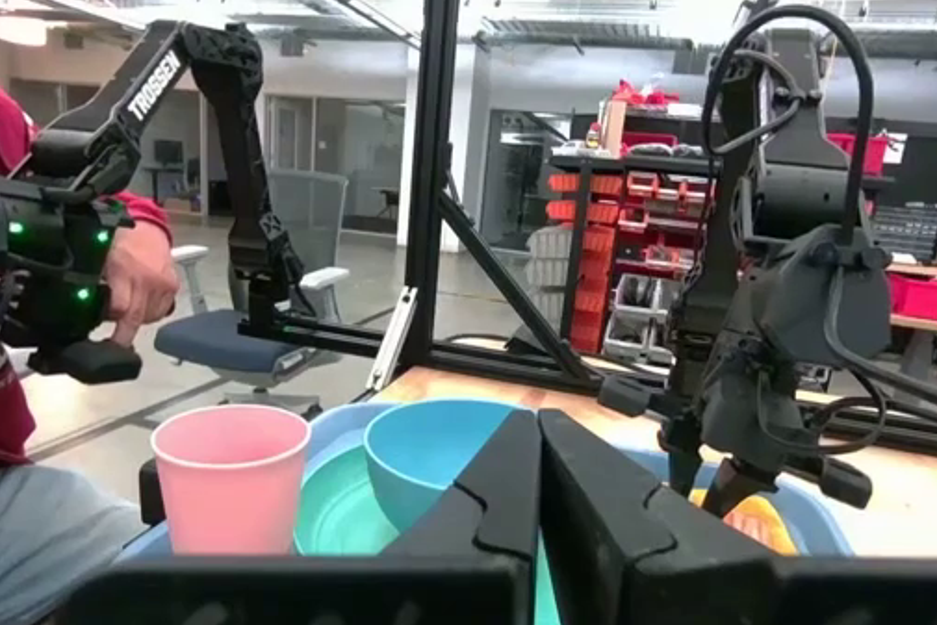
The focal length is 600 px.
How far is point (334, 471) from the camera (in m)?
0.444
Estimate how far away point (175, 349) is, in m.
1.944
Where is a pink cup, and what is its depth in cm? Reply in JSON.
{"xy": [231, 447], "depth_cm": 35.5}
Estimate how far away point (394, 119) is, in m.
4.686
